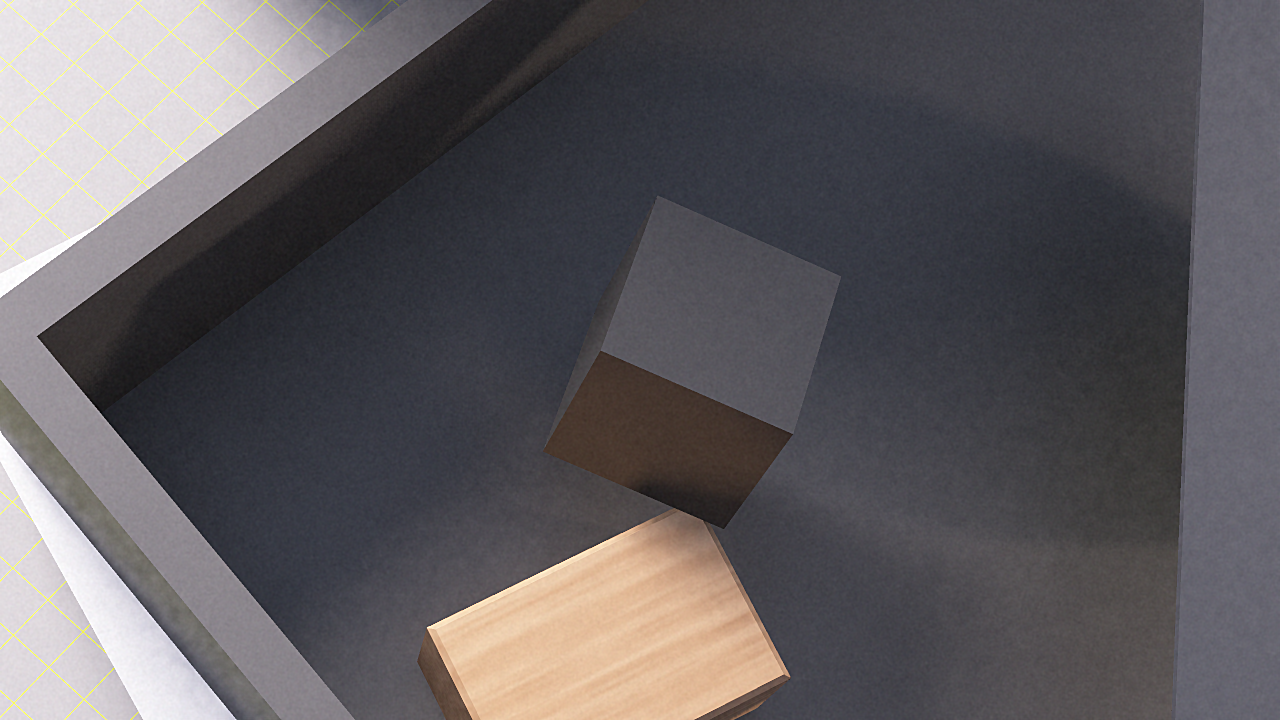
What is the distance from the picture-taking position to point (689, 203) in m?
0.563

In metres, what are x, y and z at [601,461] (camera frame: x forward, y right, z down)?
(0.496, -0.007, 0.019)

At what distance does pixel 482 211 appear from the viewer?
1.827ft

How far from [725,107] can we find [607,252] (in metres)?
0.043

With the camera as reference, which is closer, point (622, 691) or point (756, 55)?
point (622, 691)

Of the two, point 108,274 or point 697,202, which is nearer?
point 108,274

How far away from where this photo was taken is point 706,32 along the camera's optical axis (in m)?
0.575

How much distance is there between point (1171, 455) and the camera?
562 millimetres

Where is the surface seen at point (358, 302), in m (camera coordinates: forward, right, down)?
(0.548, -0.059, -0.012)

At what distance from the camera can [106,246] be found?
0.469 meters

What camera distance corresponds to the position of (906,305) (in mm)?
563

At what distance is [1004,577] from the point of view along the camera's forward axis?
0.549 meters

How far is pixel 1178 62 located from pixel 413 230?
0.584ft

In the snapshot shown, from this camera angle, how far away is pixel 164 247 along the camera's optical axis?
0.474 metres

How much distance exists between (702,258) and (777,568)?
0.087 metres

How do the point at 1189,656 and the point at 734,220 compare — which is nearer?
the point at 1189,656
